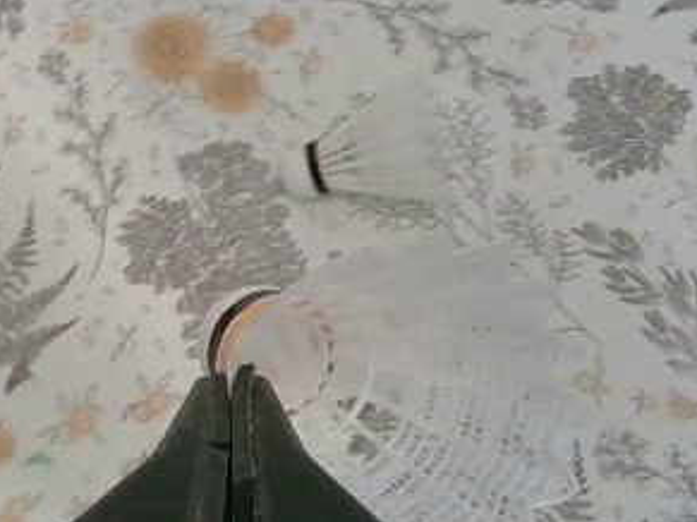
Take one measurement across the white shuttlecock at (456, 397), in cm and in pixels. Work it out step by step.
Real span ≈ 15.2 cm
Edges: (314, 270), (568, 497)
Apparent span = √((568 − 314)² + (497 − 270)²) = 341 px
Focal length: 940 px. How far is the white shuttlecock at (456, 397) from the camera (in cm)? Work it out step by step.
Depth = focal length × real span ÷ apparent span = 940 × 15.2 ÷ 341 = 41.9 cm
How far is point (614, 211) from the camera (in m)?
0.44
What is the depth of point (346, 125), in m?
0.46
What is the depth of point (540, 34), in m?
0.47
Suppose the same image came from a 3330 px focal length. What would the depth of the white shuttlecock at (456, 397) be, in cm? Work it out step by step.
Depth = focal length × real span ÷ apparent span = 3330 × 15.2 ÷ 341 = 148.4 cm
